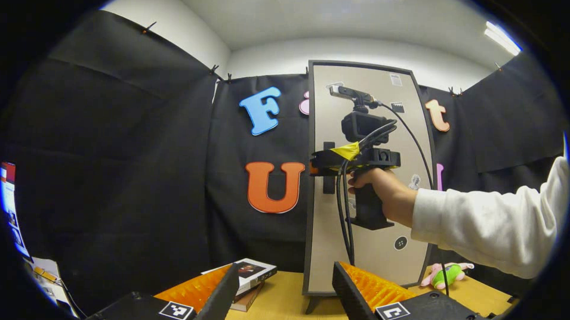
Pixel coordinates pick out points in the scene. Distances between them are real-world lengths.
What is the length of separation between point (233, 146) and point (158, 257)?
2.497 ft

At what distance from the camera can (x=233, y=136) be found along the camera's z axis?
1037mm

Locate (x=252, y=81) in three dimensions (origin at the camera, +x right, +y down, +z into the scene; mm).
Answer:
(-211, -585, 1146)

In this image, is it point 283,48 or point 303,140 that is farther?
point 283,48

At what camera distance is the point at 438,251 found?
2.243 feet

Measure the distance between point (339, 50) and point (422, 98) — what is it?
140.0cm

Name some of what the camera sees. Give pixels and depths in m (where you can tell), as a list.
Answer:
- white sleeve (484,221)
- tall grey cabinet (374,251): 0.406 m

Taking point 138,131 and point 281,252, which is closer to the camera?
point 138,131

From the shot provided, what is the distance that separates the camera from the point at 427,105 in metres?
0.967

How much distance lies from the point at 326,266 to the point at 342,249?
0.068 meters

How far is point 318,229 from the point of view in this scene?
17.47 inches

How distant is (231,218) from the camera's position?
2.979 ft

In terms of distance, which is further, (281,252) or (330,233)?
(281,252)

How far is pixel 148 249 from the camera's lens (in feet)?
1.964

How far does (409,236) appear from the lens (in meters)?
0.398

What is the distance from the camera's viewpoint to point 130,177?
606 mm

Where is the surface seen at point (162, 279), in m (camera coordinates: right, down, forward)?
(-0.600, 0.617, 0.592)

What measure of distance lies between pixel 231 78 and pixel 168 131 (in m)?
0.652
